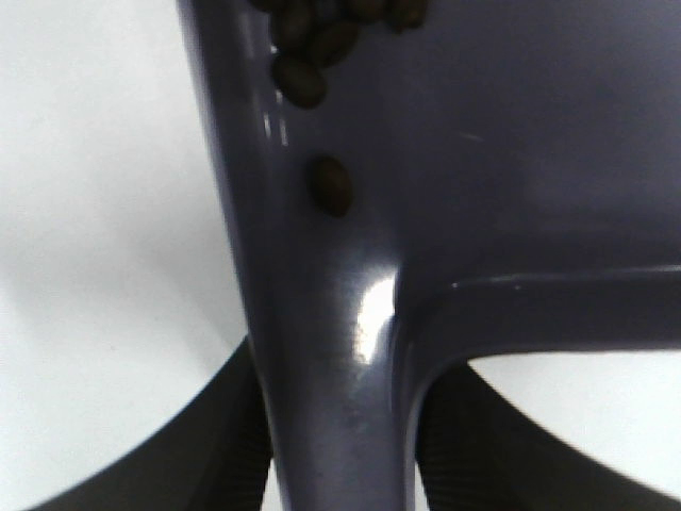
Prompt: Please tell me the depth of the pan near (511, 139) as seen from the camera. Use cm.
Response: Approximately 10.9 cm.

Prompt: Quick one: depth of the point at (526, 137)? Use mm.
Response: I'd say 109 mm.

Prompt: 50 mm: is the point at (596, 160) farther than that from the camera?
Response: Yes.

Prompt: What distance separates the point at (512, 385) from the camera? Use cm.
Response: Maybe 14.4 cm.

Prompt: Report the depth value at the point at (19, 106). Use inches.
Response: Roughly 4.3 in from the viewpoint.

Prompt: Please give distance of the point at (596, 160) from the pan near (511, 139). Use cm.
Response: I'd say 1.8 cm.

